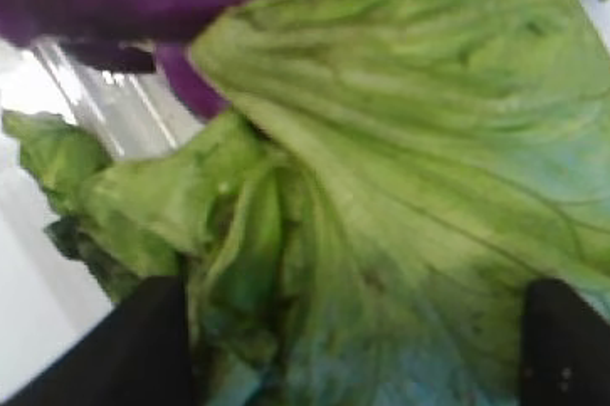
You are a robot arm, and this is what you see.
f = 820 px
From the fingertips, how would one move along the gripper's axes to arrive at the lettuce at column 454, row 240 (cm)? right 1.4 cm, up 1.6 cm, forward 0.2 cm
